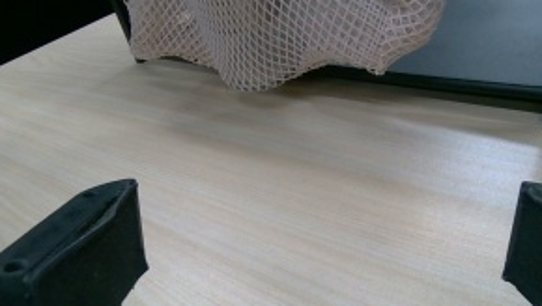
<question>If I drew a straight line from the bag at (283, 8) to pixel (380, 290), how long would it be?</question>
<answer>173 millimetres</answer>
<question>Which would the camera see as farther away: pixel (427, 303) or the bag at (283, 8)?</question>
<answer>the bag at (283, 8)</answer>
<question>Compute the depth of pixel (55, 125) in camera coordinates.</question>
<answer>369 millimetres</answer>
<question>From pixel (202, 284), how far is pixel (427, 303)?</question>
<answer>104 millimetres</answer>
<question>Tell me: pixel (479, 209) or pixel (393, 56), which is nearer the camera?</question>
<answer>pixel (479, 209)</answer>
